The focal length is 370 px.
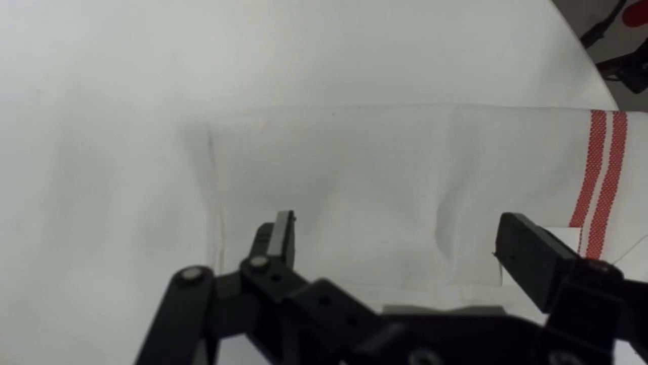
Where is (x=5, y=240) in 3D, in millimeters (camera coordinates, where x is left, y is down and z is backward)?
(235, 41, -273)

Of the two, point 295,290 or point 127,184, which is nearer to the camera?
point 295,290

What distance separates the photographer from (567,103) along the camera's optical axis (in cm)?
24.8

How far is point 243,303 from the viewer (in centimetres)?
10.5

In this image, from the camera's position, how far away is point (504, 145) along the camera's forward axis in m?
0.247

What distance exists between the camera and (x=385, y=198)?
0.838 feet

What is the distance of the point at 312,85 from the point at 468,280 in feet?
0.565

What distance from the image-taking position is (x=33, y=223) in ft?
0.889

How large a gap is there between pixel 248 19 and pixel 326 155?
10.5 centimetres

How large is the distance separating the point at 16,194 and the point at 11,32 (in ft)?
0.368

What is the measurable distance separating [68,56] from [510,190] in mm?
313

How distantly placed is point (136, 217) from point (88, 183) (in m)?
0.041

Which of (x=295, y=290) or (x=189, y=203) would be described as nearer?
(x=295, y=290)

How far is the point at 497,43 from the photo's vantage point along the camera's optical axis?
24.7 cm

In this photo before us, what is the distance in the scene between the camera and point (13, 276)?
0.277 metres

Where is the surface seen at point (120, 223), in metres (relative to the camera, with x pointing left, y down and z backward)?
(0.149, 0.029, -0.270)

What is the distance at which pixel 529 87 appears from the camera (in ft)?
0.817

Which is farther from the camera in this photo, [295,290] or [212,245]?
[212,245]

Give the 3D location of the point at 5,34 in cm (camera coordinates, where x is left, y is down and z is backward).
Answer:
(21.8, -10.2, -25.3)

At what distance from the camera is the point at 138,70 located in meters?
0.255

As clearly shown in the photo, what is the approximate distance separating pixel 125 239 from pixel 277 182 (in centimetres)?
12.1
